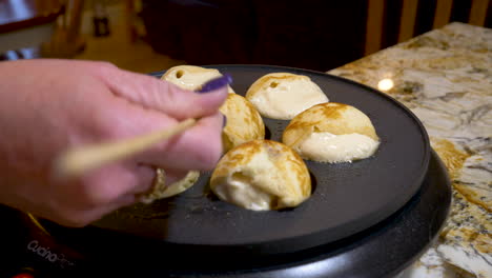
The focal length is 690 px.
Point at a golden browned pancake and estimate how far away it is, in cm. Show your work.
Pixel: (331, 134)
Edge pixels: (284, 132), (378, 138)
Apparent span = √((378 - 284)² + (138 - 132)²) = 94 px
Real span ≈ 5.5 cm
Distance from the camera = focal length × real span / apparent span = 690 × 5.5 / 94 = 40.4 cm
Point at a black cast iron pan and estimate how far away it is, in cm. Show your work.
Pixel: (308, 220)
Edge pixels: (49, 230), (428, 141)
Apparent span = √((428 - 49)² + (230 - 141)²) = 389 px
Real span ≈ 19.4 cm
Distance from the camera = focal length × real span / apparent span = 690 × 19.4 / 389 = 34.4 cm
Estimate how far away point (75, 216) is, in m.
0.288
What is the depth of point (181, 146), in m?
0.278
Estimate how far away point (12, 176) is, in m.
0.285
